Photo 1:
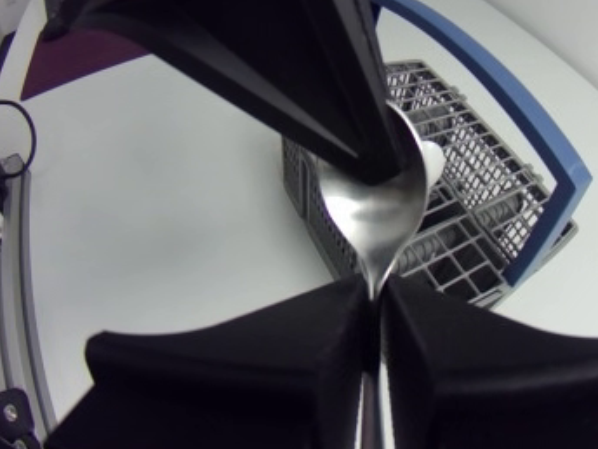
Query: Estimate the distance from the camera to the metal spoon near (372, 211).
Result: The camera sees the metal spoon near (372, 211) at a depth of 9.7 cm.
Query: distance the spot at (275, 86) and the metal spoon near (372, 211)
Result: The 3D distance between the spot at (275, 86) and the metal spoon near (372, 211) comes to 4.1 cm.
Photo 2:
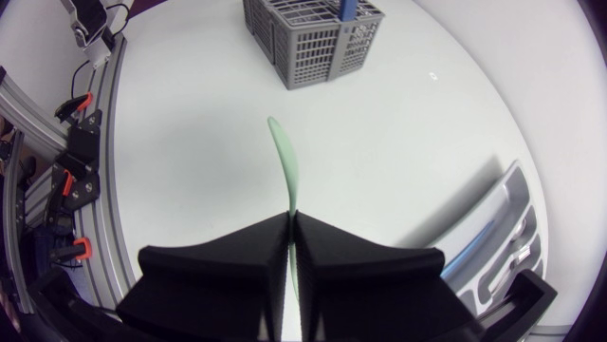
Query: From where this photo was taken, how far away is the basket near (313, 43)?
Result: From the lens, the basket near (313, 43) is about 24.6 cm away.
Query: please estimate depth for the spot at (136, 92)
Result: Along the camera's viewing axis, the spot at (136, 92) is 30.9 cm out.
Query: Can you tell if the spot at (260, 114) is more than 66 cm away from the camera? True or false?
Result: false
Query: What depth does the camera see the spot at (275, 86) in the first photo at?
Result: From where the picture was taken, the spot at (275, 86) in the first photo is about 7.4 cm away.
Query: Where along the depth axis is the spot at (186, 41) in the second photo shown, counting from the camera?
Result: The spot at (186, 41) in the second photo shown has a depth from the camera of 35.8 cm.
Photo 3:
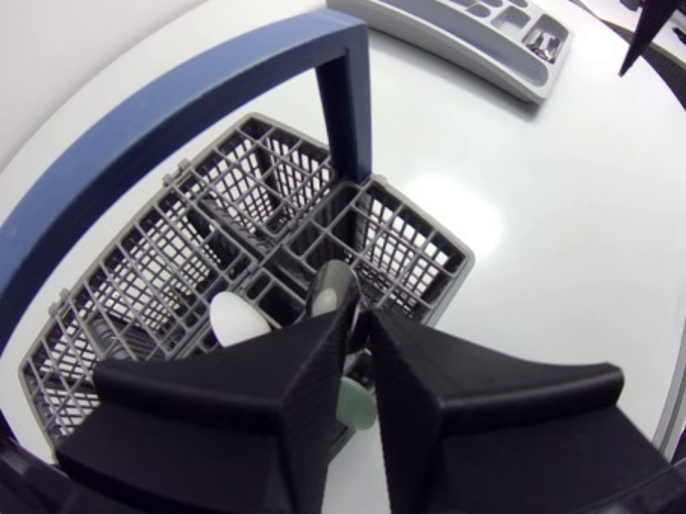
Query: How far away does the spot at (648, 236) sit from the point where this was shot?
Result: The spot at (648, 236) appears at a camera distance of 28.3 cm.
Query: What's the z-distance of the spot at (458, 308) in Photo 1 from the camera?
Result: The spot at (458, 308) in Photo 1 has a depth from the camera of 6.5 cm.
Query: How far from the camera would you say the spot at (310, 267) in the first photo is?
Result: The spot at (310, 267) in the first photo appears at a camera distance of 35.8 cm.
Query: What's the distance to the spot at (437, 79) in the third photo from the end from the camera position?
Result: The spot at (437, 79) in the third photo from the end lies at roughly 32.1 cm from the camera.
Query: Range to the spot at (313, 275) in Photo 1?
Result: Measured from the camera, the spot at (313, 275) in Photo 1 is 35.4 cm away.
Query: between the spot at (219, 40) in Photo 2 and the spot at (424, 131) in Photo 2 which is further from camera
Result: As for the spot at (219, 40) in Photo 2 and the spot at (424, 131) in Photo 2, the farther away is the spot at (219, 40) in Photo 2.
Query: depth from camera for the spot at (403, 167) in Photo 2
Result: In camera coordinates, the spot at (403, 167) in Photo 2 has a depth of 27.9 cm.
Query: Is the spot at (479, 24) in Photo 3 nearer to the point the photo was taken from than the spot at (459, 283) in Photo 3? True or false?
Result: false
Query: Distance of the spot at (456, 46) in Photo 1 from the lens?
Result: The spot at (456, 46) in Photo 1 lies at roughly 18.6 cm from the camera.
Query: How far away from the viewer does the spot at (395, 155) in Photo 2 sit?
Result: Along the camera's viewing axis, the spot at (395, 155) in Photo 2 is 28.5 cm out.
